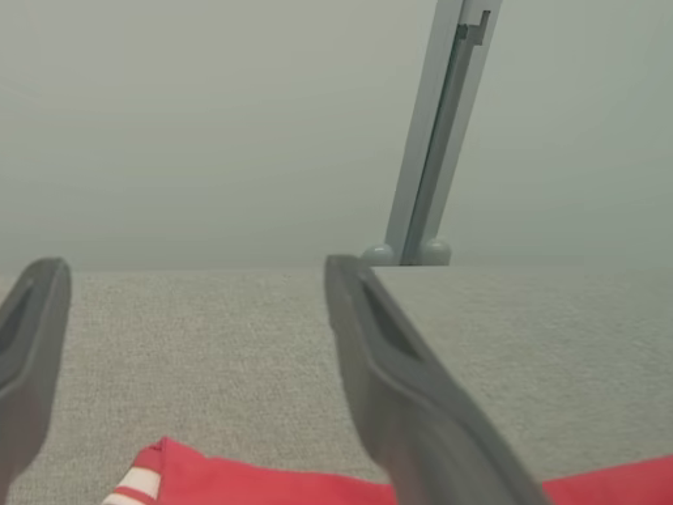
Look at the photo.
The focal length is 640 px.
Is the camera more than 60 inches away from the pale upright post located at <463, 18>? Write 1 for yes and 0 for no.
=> 0
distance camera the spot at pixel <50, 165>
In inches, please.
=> 23.3 inches.
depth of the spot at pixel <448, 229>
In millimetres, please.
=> 808 millimetres.
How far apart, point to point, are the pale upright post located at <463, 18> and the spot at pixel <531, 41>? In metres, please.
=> 0.083 metres.
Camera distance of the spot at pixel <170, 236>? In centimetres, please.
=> 67.0 centimetres.
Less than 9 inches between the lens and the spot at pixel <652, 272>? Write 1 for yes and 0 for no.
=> 0
